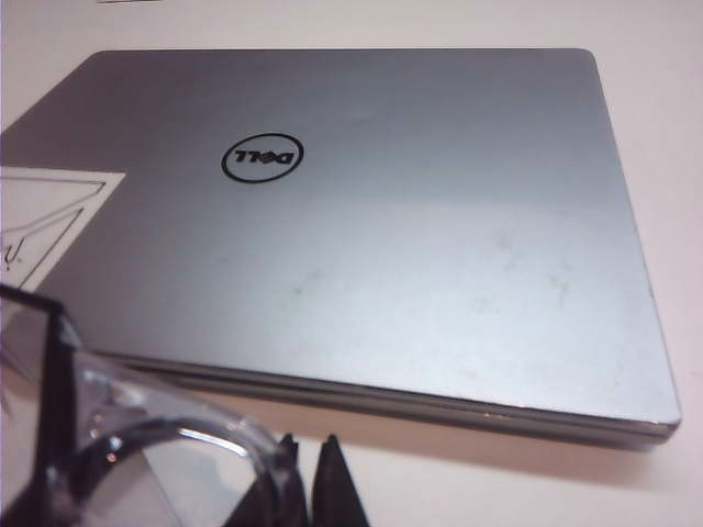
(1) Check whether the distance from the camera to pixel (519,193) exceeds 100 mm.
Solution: Yes
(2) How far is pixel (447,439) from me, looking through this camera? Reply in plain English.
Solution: Looking through the camera, pixel (447,439) is about 162 mm away.
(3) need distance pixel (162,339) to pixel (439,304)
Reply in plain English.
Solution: The distance separating pixel (162,339) and pixel (439,304) is roughly 98 mm.
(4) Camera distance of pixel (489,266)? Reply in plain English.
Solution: Looking through the camera, pixel (489,266) is about 183 mm away.
